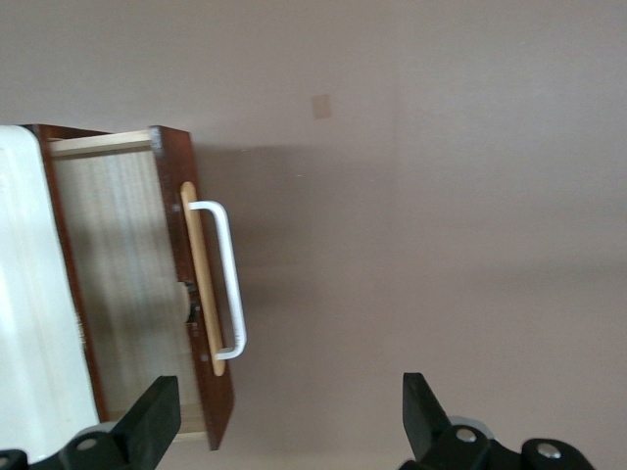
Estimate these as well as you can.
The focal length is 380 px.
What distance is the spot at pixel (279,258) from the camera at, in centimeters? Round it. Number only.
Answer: 54
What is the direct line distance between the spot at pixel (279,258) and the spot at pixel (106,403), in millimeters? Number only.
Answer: 263
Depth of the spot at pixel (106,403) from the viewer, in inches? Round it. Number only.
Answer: 15
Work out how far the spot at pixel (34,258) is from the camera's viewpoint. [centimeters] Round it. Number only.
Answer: 30
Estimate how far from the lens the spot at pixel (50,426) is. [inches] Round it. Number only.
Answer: 12
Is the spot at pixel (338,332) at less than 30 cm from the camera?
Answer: No
